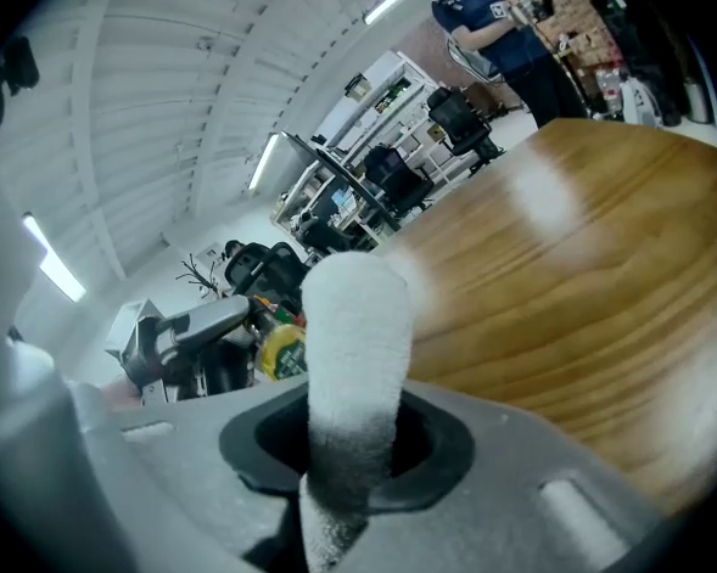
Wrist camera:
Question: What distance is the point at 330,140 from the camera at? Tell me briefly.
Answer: The range from the camera to the point at 330,140 is 253.9 cm.

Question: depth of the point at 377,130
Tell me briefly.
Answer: Along the camera's viewing axis, the point at 377,130 is 250.9 cm out.

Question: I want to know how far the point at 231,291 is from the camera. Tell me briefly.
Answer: The point at 231,291 appears at a camera distance of 158.6 cm.

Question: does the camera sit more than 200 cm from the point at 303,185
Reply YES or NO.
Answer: YES

